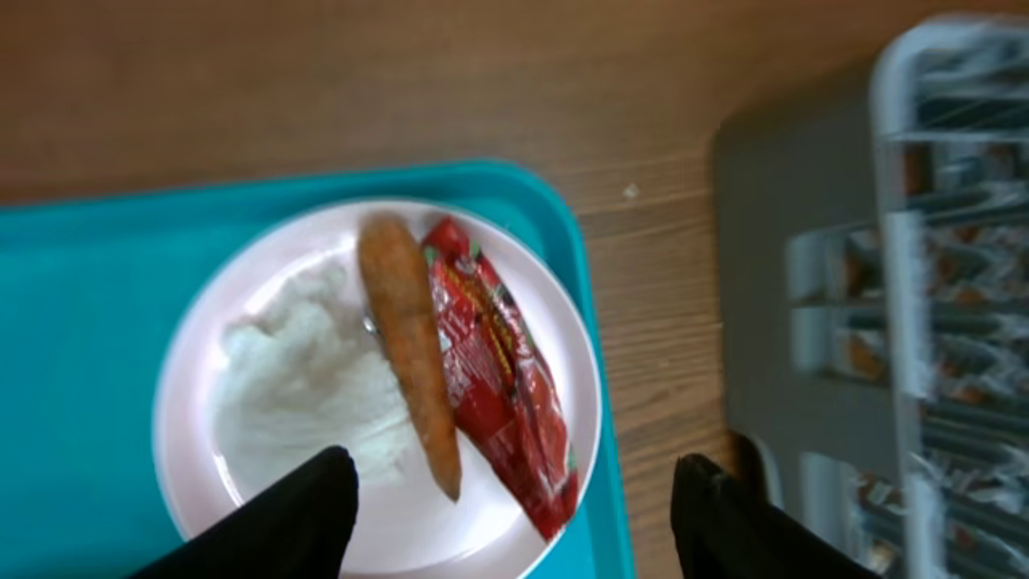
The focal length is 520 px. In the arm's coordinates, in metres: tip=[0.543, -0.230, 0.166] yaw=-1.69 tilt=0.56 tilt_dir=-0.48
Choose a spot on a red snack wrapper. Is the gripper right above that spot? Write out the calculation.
Red snack wrapper: pixel (502, 391)
Spot straight below the gripper: (445, 387)
Error right in the image ≈ 0.024 m
Error up in the image ≈ -0.002 m
Image right, in the arm's axes = (cos(yaw), sin(yaw)) = (cos(-1.69), sin(-1.69)) = (-0.119, -0.993)
Image up, in the arm's axes = (-sin(yaw), cos(yaw)) = (0.993, -0.119)
Move = error right · image right + error up · image up = 0.024 · (-0.119, -0.993) + (-0.002) · (0.993, -0.119) = (-0.005, -0.024) m
Target = tip + move = (0.543, -0.230) + (-0.005, -0.024) = (0.538, -0.254) m
Length of the move = √((-0.005)² + (-0.024)²) = 0.025 m
Lined up (within 0.02 m)? 0.025 ≥ 0.02, so no
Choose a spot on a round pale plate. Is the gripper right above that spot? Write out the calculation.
Round pale plate: pixel (423, 537)
Spot straight below the gripper: (445, 387)
Error right in the image ≈ -0.006 m
Error up in the image ≈ -0.073 m
Image right, in the arm's axes = (cos(yaw), sin(yaw)) = (cos(-1.69), sin(-1.69)) = (-0.119, -0.993)
Image up, in the arm's axes = (-sin(yaw), cos(yaw)) = (0.993, -0.119)
Move = error right · image right + error up · image up = -0.006 · (-0.119, -0.993) + (-0.073) · (0.993, -0.119) = (-0.072, 0.015) m
Target = tip + move = (0.543, -0.230) + (-0.072, 0.015) = (0.471, -0.215) m
Length of the move = √((-0.072)² + 0.015²) = 0.074 m
Lined up (within 0.02 m)? 0.074 ≥ 0.02, so no
